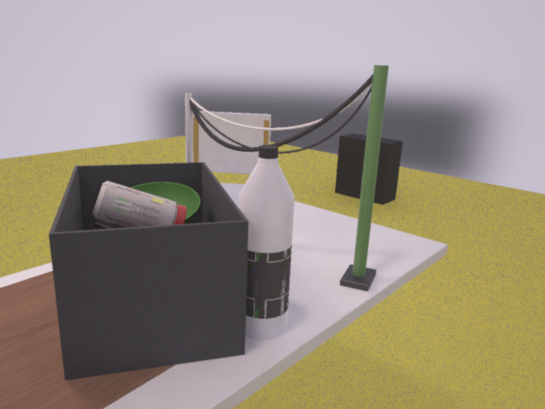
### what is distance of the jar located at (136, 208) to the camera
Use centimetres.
I'd say 72.2 centimetres.

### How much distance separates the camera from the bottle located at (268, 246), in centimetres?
Roughly 71.5 centimetres from the viewpoint.

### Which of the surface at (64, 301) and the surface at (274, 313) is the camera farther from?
It's the surface at (274, 313).

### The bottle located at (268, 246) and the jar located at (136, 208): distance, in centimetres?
About 21.2 centimetres apart.

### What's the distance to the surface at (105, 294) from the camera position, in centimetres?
I'd say 62.9 centimetres.

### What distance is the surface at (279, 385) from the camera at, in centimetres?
171.2 centimetres.

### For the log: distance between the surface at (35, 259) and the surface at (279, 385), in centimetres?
168.3 centimetres or so.

